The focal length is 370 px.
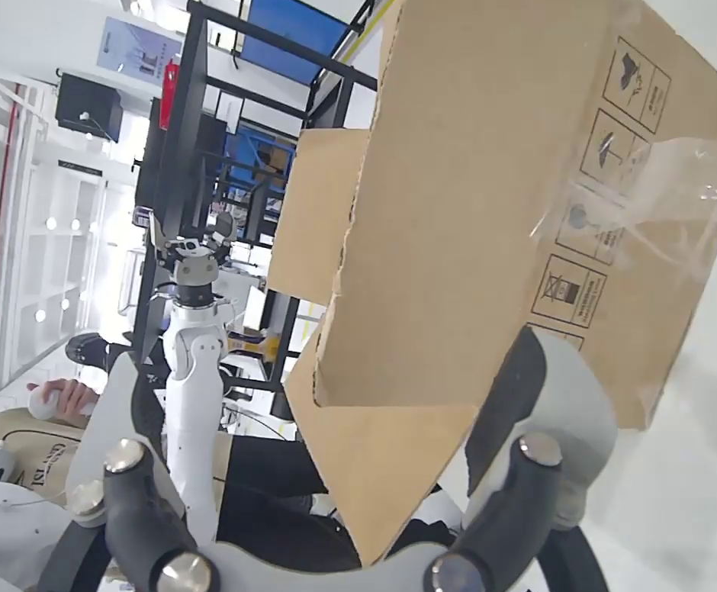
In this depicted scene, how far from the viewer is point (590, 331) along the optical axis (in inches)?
8.85

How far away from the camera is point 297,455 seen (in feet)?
3.171

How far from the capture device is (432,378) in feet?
0.563

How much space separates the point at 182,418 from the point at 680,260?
0.631m

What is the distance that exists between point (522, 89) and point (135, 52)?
14.068ft

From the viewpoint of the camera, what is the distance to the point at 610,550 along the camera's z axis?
0.275 meters

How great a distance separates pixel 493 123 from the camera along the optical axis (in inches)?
6.08

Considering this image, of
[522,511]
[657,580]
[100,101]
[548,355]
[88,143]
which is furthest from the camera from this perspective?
[88,143]

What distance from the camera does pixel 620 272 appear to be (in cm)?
22.3

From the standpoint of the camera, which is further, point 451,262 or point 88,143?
point 88,143

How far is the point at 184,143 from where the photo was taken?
849 millimetres

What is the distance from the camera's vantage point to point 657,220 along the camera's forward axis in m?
0.224

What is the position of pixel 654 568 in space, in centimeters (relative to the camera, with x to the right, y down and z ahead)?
(20.9, 19.1, 24.5)

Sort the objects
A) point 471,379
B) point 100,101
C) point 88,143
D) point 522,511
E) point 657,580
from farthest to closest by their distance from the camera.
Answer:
point 88,143
point 100,101
point 657,580
point 471,379
point 522,511

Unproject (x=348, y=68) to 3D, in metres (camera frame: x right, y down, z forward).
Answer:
(-0.024, -0.519, 0.861)

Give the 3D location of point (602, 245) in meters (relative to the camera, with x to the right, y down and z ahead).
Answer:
(0.137, -0.027, 0.212)

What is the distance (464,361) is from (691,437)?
0.657 feet

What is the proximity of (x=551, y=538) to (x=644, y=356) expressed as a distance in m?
0.233

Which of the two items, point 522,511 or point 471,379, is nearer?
point 522,511

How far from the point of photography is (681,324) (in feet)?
0.852

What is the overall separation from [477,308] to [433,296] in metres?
0.029

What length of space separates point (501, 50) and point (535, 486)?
15.6 centimetres

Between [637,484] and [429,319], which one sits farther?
[637,484]
